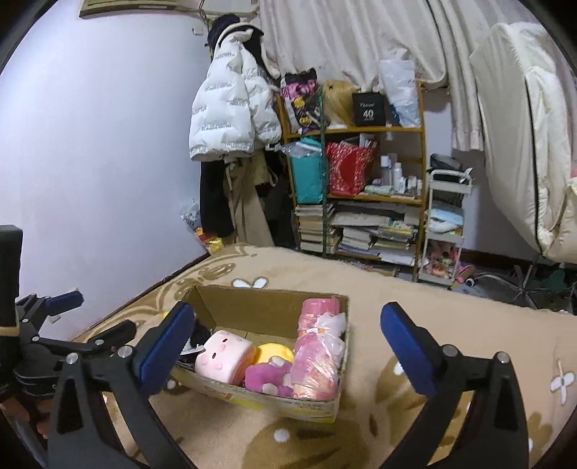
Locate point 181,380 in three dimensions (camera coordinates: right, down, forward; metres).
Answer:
(-0.154, 0.205, 0.248)

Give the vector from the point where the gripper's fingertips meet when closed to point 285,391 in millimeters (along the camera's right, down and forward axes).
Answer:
(-3, 127, 70)

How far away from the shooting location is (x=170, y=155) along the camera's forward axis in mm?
1122

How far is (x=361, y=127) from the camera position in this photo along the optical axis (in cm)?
86.9

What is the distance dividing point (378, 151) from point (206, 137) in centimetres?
82.2

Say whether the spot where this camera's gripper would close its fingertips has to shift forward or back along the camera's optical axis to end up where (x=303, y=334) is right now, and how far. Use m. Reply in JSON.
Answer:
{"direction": "forward", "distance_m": 0.110}

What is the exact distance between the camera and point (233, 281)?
51.5cm

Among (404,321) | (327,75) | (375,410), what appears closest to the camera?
(404,321)

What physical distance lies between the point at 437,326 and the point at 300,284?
30.8 cm

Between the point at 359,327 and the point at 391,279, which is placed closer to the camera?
the point at 359,327

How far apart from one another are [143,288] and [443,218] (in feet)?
5.414

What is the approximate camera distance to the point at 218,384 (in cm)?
18.4

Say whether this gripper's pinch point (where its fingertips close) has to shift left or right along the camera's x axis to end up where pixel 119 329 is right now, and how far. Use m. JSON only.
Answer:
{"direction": "left", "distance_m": 0.136}

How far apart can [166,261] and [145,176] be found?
52.8cm

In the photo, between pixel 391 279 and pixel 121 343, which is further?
pixel 391 279

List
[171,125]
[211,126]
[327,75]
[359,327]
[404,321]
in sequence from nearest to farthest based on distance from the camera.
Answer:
[404,321] → [359,327] → [211,126] → [327,75] → [171,125]

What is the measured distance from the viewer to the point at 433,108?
2.694ft

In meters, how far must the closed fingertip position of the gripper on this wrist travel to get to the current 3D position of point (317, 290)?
0.352

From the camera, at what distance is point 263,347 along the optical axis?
0.287 m

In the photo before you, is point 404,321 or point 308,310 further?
point 308,310

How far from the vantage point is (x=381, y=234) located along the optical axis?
3.422ft

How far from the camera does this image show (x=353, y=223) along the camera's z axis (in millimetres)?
1101

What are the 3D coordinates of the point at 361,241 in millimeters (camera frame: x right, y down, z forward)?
(383, 13, 1111)

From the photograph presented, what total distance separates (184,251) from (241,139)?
2.683 feet

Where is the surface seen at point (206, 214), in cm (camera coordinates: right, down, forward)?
(-44.7, -13.8, 117.4)

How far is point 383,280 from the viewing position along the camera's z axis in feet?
1.506

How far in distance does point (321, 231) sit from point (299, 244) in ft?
0.601
